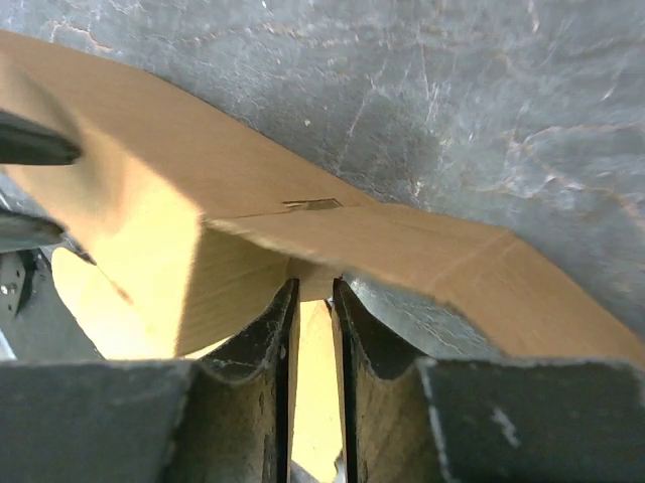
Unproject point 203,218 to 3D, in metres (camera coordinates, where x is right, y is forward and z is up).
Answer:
(-0.027, 0.090, 0.005)

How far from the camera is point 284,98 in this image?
18.3 cm

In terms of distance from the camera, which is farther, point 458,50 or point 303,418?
point 303,418

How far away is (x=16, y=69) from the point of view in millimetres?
138

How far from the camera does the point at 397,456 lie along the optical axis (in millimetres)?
46

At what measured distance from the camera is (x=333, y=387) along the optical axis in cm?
17.8

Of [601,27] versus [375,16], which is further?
[375,16]

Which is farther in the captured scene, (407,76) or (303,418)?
(303,418)

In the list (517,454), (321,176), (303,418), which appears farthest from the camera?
(303,418)

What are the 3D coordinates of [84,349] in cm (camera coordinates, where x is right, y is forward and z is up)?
(-18.4, 30.3, -8.4)

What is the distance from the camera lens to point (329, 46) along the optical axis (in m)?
0.168

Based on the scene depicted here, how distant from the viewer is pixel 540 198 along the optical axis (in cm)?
13.0

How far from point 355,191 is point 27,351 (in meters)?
0.362

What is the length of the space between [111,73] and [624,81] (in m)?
0.203

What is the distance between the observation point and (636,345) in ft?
0.380

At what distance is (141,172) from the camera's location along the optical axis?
0.101 metres

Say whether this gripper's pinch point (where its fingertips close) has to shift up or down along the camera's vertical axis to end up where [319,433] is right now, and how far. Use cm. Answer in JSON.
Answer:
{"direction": "down", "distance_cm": 7.2}

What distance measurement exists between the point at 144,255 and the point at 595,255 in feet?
0.448

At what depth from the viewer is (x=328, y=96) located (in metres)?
0.171

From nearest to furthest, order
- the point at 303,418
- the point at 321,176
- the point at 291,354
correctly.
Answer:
the point at 291,354 < the point at 321,176 < the point at 303,418

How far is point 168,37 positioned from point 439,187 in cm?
18.1

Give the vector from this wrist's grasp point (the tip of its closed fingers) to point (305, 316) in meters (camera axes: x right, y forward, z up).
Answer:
(-0.005, 0.034, -0.016)

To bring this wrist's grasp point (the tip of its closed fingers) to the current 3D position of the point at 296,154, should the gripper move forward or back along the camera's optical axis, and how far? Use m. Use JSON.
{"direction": "forward", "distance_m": 0.031}

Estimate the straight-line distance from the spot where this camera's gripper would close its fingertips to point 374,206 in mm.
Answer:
39

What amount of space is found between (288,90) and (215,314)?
114 mm

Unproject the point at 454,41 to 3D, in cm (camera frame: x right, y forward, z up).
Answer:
(4.8, 14.1, 7.2)

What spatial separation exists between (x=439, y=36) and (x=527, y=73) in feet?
0.114
